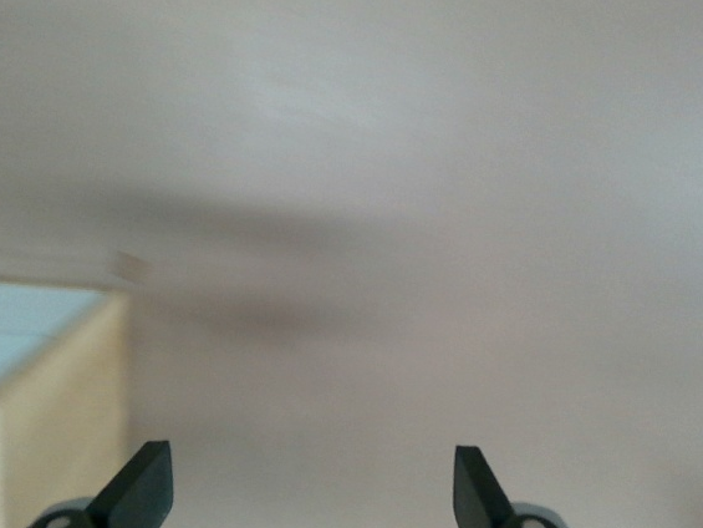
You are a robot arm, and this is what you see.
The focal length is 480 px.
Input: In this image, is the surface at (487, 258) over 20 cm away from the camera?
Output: Yes
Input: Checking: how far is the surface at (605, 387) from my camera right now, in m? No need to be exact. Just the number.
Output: 0.51
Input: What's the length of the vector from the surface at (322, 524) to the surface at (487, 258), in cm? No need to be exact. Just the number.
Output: 33
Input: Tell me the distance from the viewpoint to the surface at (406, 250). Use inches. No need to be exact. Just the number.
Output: 18
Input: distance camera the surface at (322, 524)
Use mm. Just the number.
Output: 506
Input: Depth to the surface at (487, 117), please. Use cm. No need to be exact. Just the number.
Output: 43
